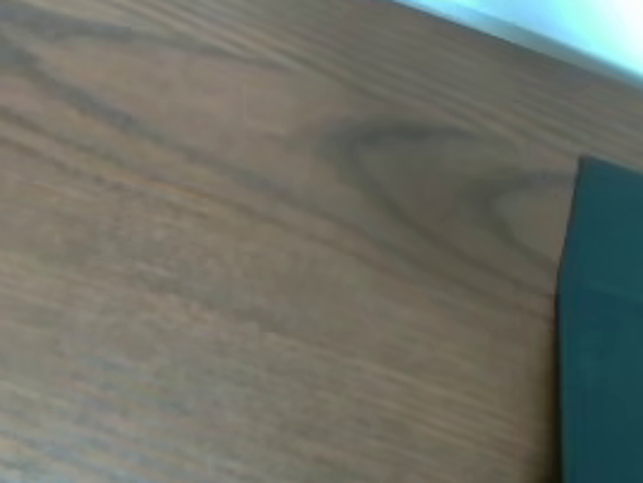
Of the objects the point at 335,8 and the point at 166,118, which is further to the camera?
the point at 335,8

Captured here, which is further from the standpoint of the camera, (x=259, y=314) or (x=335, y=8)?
(x=335, y=8)

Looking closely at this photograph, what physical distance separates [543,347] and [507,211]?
0.08 meters

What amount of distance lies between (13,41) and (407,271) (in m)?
0.25

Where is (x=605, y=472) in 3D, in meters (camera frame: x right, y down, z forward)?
(0.136, 0.110, 0.356)

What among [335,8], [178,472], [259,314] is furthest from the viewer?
[335,8]

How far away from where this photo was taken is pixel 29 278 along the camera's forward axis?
0.40 meters

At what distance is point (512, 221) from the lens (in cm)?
44.5

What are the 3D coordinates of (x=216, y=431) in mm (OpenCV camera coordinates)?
(-53, 97, 394)

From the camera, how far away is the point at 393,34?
1.536ft

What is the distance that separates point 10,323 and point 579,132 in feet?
1.10

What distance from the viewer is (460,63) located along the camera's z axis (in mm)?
469

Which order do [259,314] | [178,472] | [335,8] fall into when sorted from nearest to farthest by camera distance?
[178,472]
[259,314]
[335,8]

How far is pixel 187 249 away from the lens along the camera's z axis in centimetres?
41.8

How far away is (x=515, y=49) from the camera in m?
0.48

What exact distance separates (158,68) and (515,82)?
208 millimetres

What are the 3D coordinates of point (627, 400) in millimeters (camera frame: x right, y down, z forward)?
(159, 82, 389)

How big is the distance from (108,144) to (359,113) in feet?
0.46

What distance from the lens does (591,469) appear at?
356 millimetres

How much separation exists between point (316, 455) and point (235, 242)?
0.12 m

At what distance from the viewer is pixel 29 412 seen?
0.39 metres

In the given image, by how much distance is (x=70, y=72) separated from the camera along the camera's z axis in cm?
43.8

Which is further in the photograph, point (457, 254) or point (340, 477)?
point (457, 254)
